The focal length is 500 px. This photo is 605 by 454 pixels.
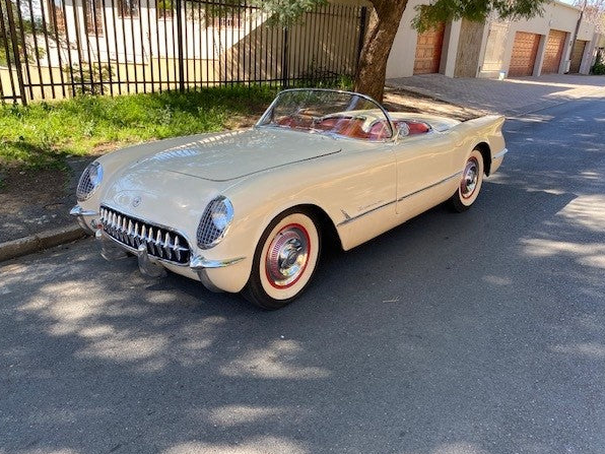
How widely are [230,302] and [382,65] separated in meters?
8.75

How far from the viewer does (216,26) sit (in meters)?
14.2

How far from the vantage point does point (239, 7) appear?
10713 millimetres

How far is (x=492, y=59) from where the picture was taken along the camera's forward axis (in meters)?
24.3

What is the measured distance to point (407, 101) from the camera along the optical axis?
45.5 feet

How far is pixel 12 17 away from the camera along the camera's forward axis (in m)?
7.66

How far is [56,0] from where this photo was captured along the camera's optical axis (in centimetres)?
1779

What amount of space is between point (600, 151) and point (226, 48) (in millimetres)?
9511

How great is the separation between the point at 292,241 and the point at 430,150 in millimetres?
1700

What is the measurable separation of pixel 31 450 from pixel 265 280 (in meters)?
1.54

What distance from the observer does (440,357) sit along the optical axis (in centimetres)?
293

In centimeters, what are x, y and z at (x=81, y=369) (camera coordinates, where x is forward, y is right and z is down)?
(276, -122, 79)

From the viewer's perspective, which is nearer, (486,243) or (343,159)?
(343,159)

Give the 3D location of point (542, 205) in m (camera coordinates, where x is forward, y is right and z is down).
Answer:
(5.70, 2.73, -0.24)

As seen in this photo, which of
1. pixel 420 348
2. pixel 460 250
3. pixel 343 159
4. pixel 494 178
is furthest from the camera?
pixel 494 178

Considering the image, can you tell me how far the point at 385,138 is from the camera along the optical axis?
13.2 ft

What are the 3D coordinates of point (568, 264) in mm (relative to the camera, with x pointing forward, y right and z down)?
(4213, 2240, 315)

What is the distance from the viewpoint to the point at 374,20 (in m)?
15.4

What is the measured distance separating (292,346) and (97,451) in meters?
1.19

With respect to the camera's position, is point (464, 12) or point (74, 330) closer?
point (74, 330)

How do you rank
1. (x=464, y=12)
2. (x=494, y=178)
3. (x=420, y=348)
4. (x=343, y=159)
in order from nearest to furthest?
1. (x=420, y=348)
2. (x=343, y=159)
3. (x=494, y=178)
4. (x=464, y=12)

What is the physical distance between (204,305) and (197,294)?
0.16 meters
